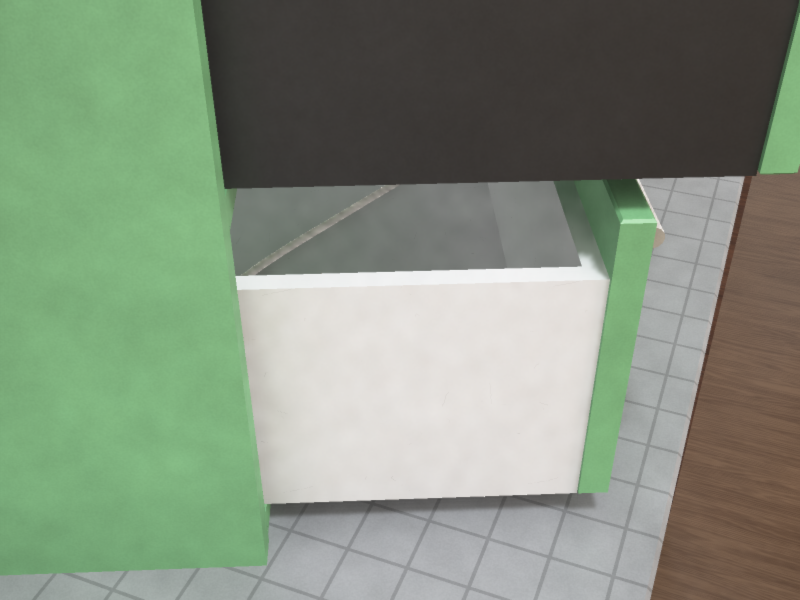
Input: Camera-to-surface at (649, 335) range?
Output: Roughly 0.497 m.
Input: For my depth test, please say which of the surface at (487, 311) and the surface at (670, 530) is the farther object.
Output: The surface at (670, 530).
Input: Estimate how far the surface at (244, 203) lies from the surface at (288, 449) in the physical scene.
Output: Roughly 0.232 m.
